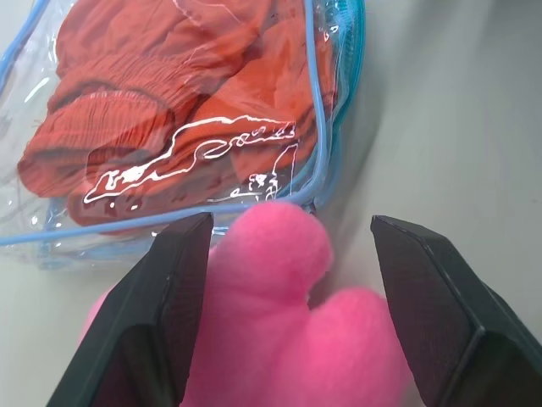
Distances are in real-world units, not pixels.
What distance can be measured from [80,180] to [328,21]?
135mm

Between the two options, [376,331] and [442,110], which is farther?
[442,110]

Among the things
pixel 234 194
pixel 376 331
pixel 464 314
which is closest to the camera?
pixel 464 314

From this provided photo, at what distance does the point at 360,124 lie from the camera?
14.8cm

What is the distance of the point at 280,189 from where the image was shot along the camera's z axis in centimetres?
13.2

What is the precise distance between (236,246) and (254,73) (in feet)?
0.28

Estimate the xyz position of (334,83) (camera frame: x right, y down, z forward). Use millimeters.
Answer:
(27, -51, 141)

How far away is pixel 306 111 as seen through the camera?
0.13 m

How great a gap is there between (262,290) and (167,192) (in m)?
0.07

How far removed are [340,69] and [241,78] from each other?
0.142ft

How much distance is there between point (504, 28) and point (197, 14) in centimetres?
13.8

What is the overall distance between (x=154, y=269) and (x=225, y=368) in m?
0.04

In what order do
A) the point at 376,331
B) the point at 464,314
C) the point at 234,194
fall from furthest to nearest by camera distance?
the point at 234,194, the point at 376,331, the point at 464,314

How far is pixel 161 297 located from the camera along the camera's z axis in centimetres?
6.0

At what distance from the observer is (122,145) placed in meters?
0.15

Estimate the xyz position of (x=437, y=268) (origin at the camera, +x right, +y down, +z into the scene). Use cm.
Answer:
(3.4, 1.3, 6.7)

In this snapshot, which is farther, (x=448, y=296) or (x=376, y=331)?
(x=376, y=331)

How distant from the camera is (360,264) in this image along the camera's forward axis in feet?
0.40

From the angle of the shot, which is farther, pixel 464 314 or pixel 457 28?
pixel 457 28

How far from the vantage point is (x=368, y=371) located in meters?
0.09

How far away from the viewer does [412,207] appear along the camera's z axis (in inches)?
4.99

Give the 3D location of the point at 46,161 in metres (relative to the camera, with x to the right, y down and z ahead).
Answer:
(-0.108, -0.021, 0.159)

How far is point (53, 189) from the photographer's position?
6.29 inches
